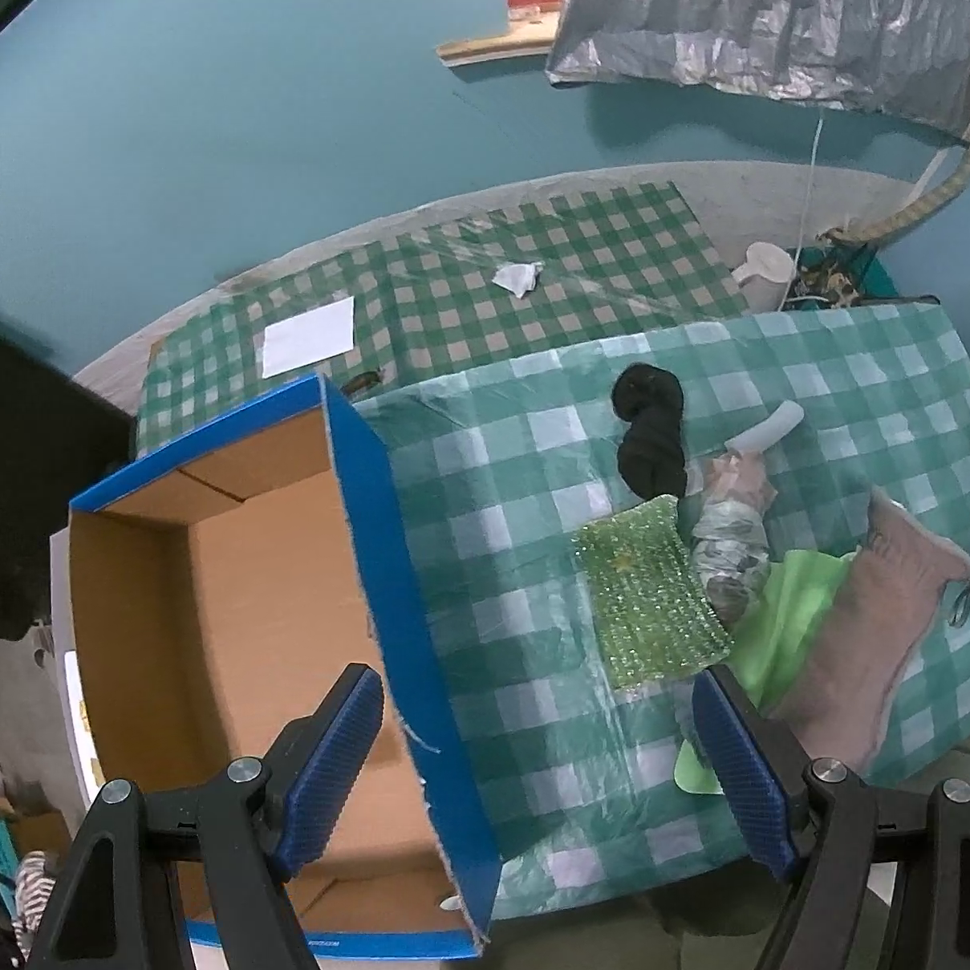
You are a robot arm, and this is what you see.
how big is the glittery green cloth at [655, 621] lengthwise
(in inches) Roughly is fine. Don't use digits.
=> four inches
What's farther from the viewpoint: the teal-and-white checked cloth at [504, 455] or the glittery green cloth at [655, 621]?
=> the teal-and-white checked cloth
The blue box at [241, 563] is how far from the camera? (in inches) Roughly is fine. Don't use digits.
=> thirteen inches
